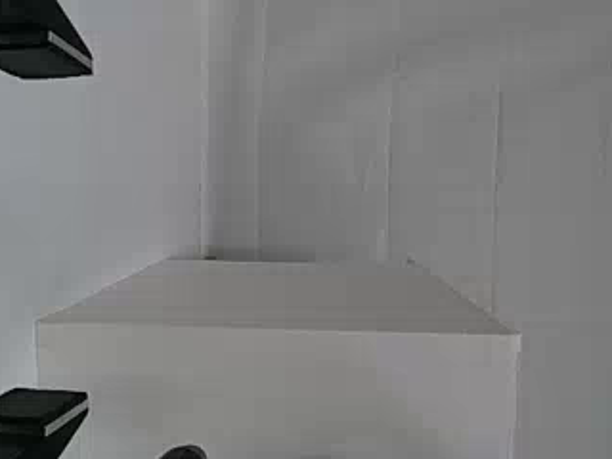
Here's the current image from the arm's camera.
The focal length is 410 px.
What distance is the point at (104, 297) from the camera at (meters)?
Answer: 0.429m
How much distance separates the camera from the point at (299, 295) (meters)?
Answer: 0.447m
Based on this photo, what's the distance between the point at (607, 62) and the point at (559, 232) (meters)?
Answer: 0.375m
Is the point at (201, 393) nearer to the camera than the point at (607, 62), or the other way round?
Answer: the point at (201, 393)
